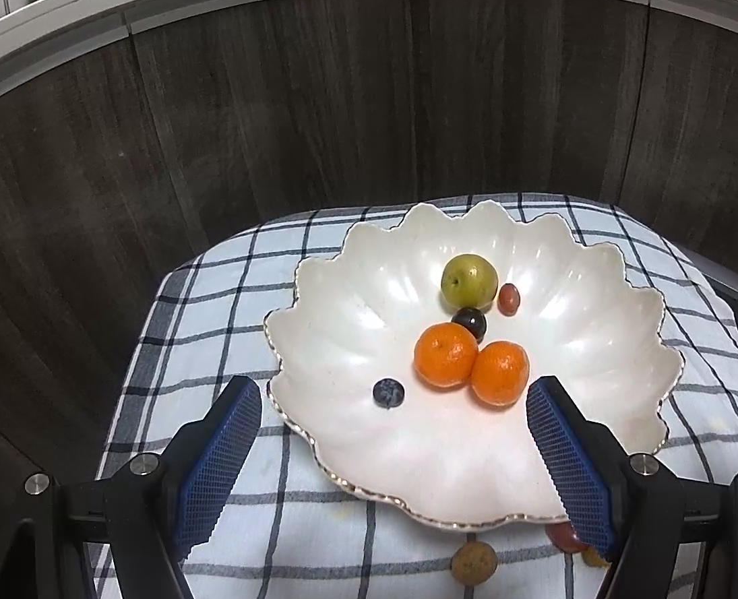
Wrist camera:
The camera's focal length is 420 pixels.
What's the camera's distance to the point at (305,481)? 26 centimeters
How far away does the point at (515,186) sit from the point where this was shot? 62 centimeters
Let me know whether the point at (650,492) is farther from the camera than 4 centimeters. yes
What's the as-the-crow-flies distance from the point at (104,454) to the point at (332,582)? 20 centimeters
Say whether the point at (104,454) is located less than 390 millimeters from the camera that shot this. yes
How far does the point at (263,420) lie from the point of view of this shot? 30 centimeters
